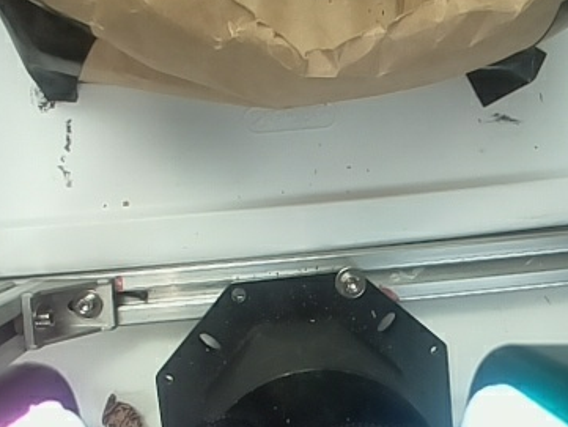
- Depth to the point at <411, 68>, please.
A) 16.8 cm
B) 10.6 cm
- A
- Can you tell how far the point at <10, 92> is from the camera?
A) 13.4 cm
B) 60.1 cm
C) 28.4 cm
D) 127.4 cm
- C
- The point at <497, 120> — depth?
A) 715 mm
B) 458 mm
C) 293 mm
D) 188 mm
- C
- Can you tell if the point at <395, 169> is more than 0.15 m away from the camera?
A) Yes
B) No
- A
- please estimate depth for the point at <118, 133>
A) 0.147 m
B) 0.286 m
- B
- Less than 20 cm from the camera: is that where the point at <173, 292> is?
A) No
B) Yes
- A
